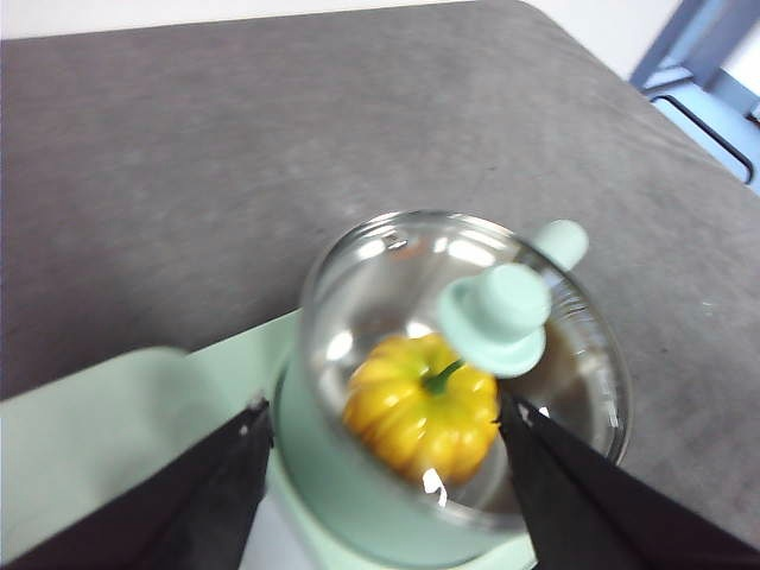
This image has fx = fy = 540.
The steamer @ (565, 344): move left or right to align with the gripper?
left
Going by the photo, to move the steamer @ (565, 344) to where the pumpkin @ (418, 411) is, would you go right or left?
left
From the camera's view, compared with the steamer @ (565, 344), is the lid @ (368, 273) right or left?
left
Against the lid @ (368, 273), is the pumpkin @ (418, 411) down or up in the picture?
down
